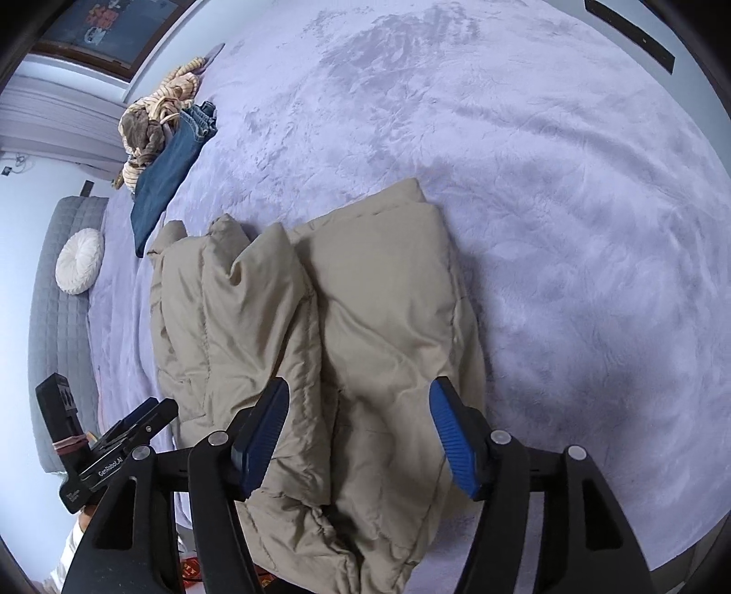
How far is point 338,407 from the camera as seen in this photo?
6.02 inches

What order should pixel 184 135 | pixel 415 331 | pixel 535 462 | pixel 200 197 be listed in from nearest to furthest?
1. pixel 535 462
2. pixel 415 331
3. pixel 200 197
4. pixel 184 135

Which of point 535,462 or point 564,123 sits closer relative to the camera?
point 535,462

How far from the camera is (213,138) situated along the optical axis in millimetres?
479

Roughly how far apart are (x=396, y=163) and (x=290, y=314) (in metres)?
0.178

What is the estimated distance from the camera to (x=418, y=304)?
12.8 centimetres

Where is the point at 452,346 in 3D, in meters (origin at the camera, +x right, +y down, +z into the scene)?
(0.044, 0.015, 0.124)

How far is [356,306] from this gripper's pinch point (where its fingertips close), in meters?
0.043

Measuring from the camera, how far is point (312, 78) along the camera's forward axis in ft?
1.042

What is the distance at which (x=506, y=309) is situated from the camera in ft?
0.556

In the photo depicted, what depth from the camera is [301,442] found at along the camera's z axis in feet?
0.432

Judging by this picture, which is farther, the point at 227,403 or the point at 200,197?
the point at 200,197

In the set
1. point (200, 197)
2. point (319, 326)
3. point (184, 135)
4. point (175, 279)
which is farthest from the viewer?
point (184, 135)

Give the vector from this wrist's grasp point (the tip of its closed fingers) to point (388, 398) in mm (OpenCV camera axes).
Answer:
(14, 7, 10)

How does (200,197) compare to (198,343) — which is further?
(200,197)

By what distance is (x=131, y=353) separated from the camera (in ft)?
1.883

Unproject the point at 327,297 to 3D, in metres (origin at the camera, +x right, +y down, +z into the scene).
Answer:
(-0.017, -0.008, 0.157)

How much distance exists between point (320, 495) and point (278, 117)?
1.489 feet

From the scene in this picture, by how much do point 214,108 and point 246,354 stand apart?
0.750 m

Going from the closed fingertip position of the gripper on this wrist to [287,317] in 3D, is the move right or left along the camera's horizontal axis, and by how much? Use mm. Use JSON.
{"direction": "left", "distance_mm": 39}

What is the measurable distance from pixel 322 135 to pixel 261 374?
0.285 meters

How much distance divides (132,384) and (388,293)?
76.4cm

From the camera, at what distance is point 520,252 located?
167 millimetres

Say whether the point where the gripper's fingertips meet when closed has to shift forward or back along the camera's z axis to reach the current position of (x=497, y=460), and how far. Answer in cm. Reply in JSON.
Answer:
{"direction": "back", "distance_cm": 6.5}

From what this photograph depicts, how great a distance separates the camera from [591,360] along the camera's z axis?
5.18 inches

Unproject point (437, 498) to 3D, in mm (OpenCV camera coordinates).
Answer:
(39, 91, 112)

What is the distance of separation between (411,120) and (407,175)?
0.071 m
